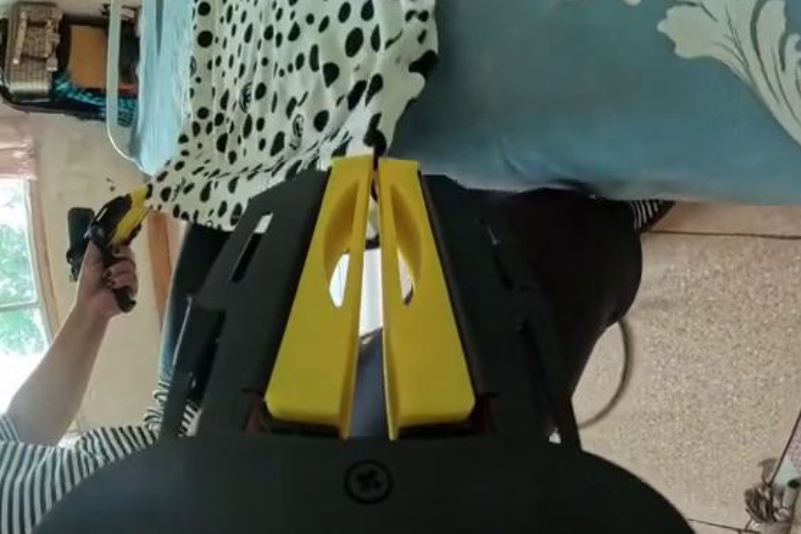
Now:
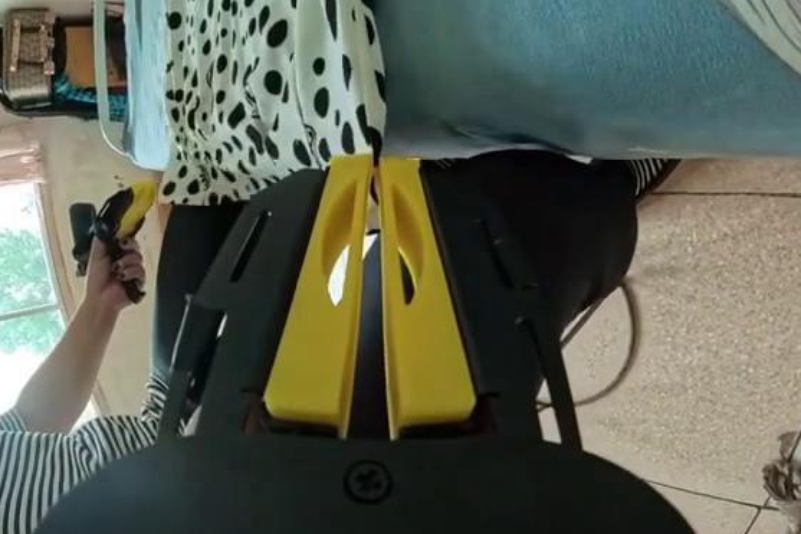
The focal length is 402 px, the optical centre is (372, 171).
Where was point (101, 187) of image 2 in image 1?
[94, 190]
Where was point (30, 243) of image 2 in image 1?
[10, 238]
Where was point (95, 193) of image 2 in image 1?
[89, 196]
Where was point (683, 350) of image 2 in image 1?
[673, 379]
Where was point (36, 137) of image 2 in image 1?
[31, 132]
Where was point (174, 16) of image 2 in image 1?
[205, 34]
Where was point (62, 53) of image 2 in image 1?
[66, 51]
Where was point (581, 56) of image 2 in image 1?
[638, 121]
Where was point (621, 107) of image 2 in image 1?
[664, 162]
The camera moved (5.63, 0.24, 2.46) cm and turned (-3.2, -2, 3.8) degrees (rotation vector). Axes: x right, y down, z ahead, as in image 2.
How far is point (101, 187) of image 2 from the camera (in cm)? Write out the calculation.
Match in image 1: (94, 190)
Lens distortion: too large to triangulate
Estimated depth ≈ 288.2 cm
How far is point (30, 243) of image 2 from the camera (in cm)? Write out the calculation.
Match in image 1: (10, 238)
Lens distortion: too large to triangulate
Estimated depth ≈ 264.7 cm
